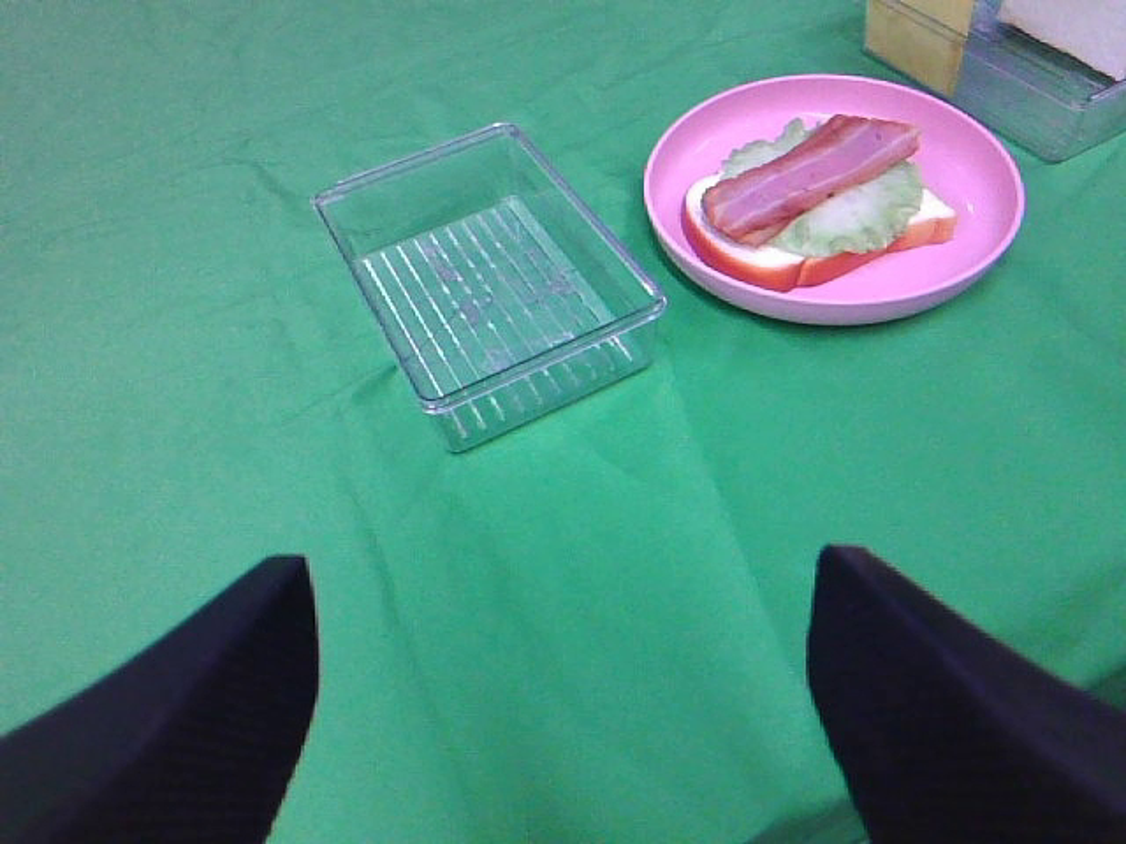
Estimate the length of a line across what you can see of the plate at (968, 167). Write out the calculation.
Real span ≈ 20.7 cm
Edges: (644, 199), (1023, 199)
Span in pixels = 1023 - 644 = 379 px
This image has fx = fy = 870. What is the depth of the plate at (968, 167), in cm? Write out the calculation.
Depth = focal length · real span / span in pixels = 870 · 20.7 / 379 = 47.5 cm
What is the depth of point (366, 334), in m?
0.502
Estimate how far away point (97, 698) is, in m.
0.081
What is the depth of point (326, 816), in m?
0.338
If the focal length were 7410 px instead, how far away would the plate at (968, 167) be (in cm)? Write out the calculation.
Depth = focal length · real span / span in pixels = 7410 · 20.7 / 379 = 404.7 cm
